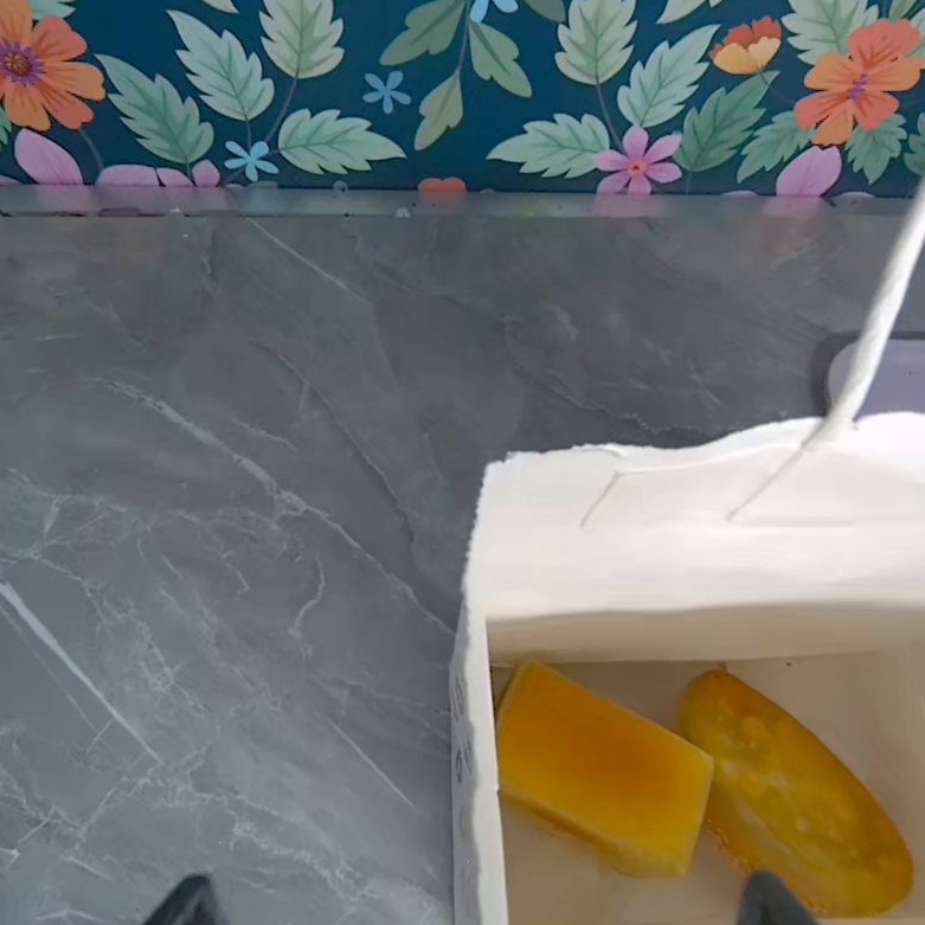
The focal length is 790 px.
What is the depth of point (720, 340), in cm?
49.3
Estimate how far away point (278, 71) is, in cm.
45.6
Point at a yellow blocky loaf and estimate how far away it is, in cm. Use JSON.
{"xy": [598, 771], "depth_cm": 31.7}
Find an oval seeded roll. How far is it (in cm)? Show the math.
Pixel: (796, 821)
Edge pixels: (730, 858), (834, 754)
Apparent span = sqrt((834 - 730)^2 + (858 - 754)^2) = 147 px
Physical span: about 6.3 cm
Distance = focal length * physical span / apparent span = 790 * 6.3 / 147 = 33.9 cm
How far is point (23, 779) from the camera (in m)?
0.371
